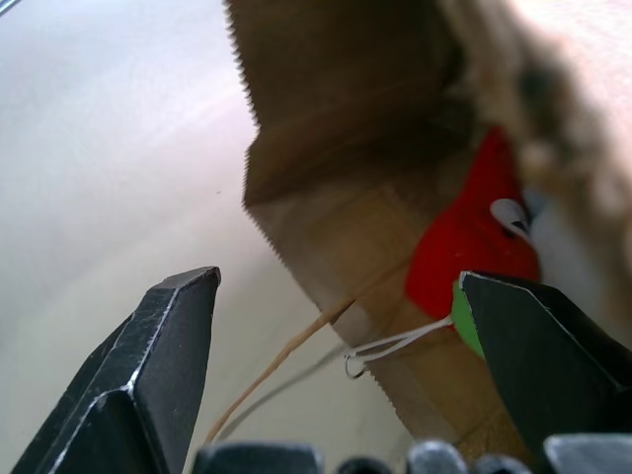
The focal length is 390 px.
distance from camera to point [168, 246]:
24.1 cm.
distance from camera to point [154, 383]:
6.2 cm.
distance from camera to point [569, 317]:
7.0 cm.
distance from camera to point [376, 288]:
20.5 cm.
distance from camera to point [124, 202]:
26.3 cm.
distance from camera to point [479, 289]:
9.9 cm.
